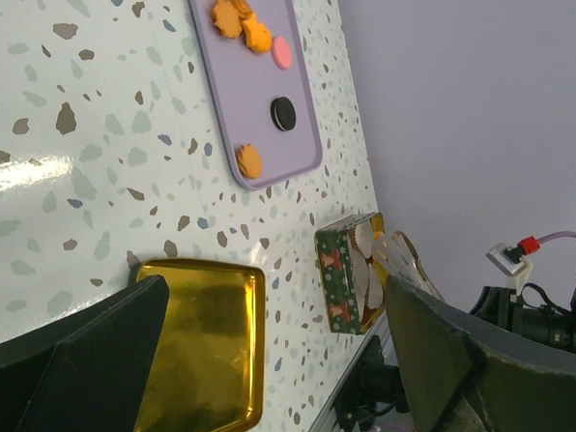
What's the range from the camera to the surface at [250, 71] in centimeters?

48.1 cm

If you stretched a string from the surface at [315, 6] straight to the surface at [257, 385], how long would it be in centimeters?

61.8 cm

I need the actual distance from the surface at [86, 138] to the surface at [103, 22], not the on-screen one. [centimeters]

10.5 cm

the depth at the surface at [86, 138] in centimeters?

29.9 cm

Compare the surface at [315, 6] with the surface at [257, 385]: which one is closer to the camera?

The surface at [257, 385]

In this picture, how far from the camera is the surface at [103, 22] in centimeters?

32.0 cm

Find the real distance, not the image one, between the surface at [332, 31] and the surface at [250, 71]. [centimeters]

32.3 cm

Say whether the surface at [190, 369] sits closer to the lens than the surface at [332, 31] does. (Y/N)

Y

